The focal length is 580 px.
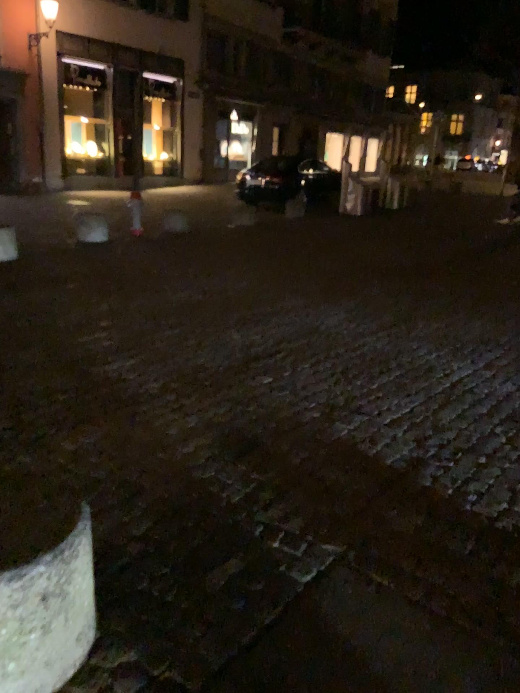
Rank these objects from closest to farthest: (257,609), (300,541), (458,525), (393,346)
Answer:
(257,609) < (300,541) < (458,525) < (393,346)

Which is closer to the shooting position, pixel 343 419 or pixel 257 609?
pixel 257 609

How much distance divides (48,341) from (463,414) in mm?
2808

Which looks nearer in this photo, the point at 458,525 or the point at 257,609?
the point at 257,609

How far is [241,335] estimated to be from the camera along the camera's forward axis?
4.41 metres

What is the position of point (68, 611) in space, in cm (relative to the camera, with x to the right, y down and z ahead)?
(-50, 71, 151)

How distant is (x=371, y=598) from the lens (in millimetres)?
1880

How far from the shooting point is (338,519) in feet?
7.43

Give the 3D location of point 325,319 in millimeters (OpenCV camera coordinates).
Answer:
(557, -164, 4910)

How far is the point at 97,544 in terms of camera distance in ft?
6.74

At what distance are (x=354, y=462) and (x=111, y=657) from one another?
4.62 feet

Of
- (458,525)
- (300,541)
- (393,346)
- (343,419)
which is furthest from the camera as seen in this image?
(393,346)

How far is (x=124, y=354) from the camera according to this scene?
394 cm

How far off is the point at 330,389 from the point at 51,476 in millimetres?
1928

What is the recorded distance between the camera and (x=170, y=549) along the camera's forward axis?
2047 millimetres

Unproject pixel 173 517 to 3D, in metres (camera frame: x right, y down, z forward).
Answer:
(-0.33, 0.68, 2.22)

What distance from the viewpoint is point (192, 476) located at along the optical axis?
252 centimetres

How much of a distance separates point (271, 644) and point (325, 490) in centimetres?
85

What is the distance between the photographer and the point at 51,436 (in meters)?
2.77

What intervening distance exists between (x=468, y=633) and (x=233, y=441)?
139cm

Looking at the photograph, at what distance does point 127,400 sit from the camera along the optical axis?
127 inches

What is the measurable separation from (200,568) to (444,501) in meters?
1.08
